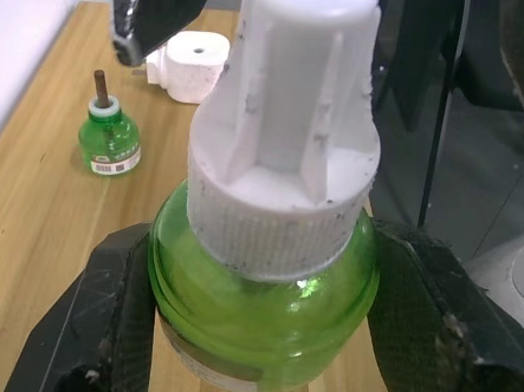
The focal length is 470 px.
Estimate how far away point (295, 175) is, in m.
0.060
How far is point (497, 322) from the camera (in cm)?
6.2
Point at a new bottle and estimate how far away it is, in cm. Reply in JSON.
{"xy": [262, 294], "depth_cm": 7.0}
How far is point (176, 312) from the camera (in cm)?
7.7
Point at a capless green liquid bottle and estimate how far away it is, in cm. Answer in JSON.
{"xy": [109, 135], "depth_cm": 33.5}
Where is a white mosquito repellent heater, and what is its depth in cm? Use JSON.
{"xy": [189, 65], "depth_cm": 39.1}
